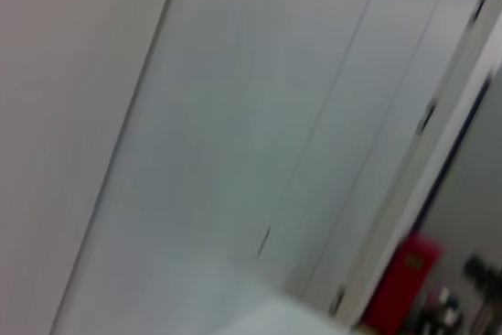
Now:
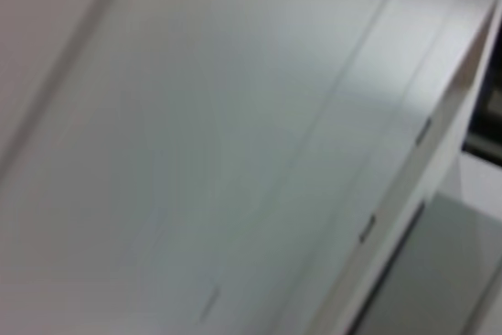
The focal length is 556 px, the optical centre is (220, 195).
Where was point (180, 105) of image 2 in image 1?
[210, 130]
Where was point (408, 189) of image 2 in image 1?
[469, 67]
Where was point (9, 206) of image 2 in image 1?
[104, 240]
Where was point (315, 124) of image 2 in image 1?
[337, 81]
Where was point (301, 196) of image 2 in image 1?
[334, 138]
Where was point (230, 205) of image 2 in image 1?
[267, 173]
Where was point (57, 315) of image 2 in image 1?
[145, 291]
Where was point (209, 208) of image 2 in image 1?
[248, 183]
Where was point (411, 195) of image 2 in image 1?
[472, 74]
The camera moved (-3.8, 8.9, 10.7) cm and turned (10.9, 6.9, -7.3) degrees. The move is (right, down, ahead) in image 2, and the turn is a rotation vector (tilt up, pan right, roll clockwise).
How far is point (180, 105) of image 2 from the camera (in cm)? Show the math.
Match in image 1: (210, 130)
Lens distortion: small
Without the rotation = (210, 130) rotated by (-10.9, -6.9, 7.3) degrees = (144, 231)
Disparity in y = 231 - 105 = 126 px
Pixels from centre = 231 - 195 = 36 px
Depth = (focal length * move down - pixels from centre * move ahead) / disparity = (556 * 8.9 - 36 * 10.7) / 126 = (4948.4 - 385.2) / 126 = 4563.2 / 126 = 36.2 cm
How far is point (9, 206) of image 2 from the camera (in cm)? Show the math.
Match in image 1: (104, 240)
Lens distortion: small
Without the rotation = (104, 240) rotated by (-10.9, -6.9, 7.3) degrees = (15, 332)
Disparity in y = 332 - 206 = 126 px
Pixels from centre = 332 - 195 = 137 px
Depth = (focal length * move down - pixels from centre * move ahead) / disparity = (556 * 8.9 - 137 * 10.7) / 126 = (4948.4 - 1465.9) / 126 = 3482.5 / 126 = 27.6 cm
